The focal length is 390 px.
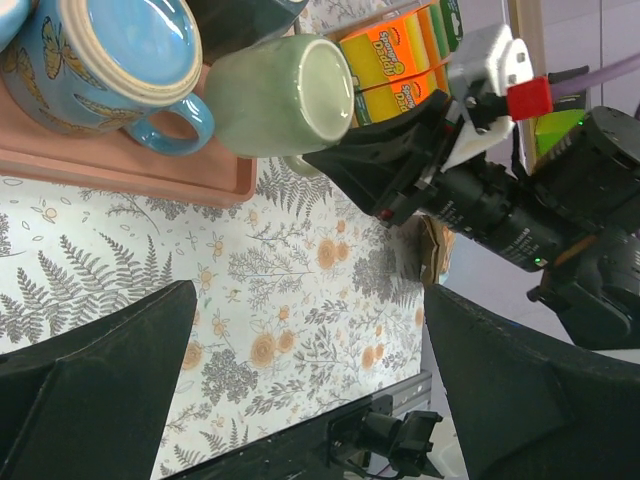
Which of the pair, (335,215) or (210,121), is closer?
(210,121)

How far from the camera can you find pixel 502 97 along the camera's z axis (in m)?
0.20

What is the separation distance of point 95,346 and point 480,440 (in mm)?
96

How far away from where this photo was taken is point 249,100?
0.28 m

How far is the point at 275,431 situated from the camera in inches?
19.63

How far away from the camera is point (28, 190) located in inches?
11.31

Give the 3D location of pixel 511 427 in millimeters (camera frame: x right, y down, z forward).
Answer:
(43, 40, 84)

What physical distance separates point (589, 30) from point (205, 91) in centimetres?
74.0

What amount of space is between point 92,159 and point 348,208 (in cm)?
39.1

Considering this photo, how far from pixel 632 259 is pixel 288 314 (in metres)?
0.36

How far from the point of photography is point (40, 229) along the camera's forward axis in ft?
0.96

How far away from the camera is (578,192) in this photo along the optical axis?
9.58 inches

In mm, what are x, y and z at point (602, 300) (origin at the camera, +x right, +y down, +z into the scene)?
(195, 38, 261)

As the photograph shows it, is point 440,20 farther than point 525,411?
Yes

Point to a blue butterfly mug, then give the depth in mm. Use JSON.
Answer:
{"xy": [110, 60], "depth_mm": 205}

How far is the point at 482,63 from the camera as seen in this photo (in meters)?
0.20

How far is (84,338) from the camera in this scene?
0.09 metres

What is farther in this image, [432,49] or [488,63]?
[432,49]
